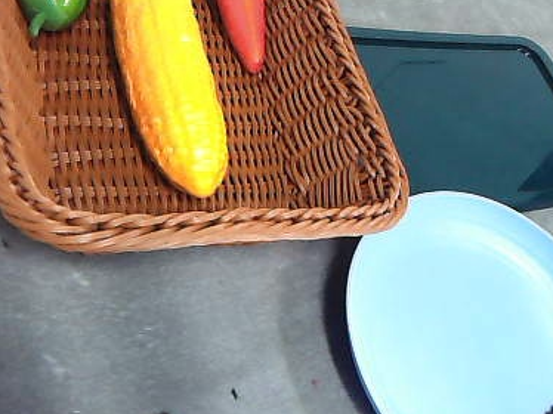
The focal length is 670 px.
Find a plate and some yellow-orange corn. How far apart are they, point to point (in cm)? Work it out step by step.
Plate: pixel (481, 326), depth ≈ 41.9 cm
Yellow-orange corn: pixel (160, 48), depth ≈ 33.5 cm
Difference across the image ≈ 22.8 cm
Depth difference = 41.9 - 33.5 = 8.4 cm
Total distance = sqrt(difference across the image^2 + depth difference^2) = sqrt(22.8^2 + 8.4^2) = 24.3 cm
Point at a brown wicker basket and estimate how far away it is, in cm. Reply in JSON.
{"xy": [317, 170], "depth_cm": 38.5}
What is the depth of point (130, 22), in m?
0.34
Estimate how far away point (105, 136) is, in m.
0.35
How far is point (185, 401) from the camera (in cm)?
31.5
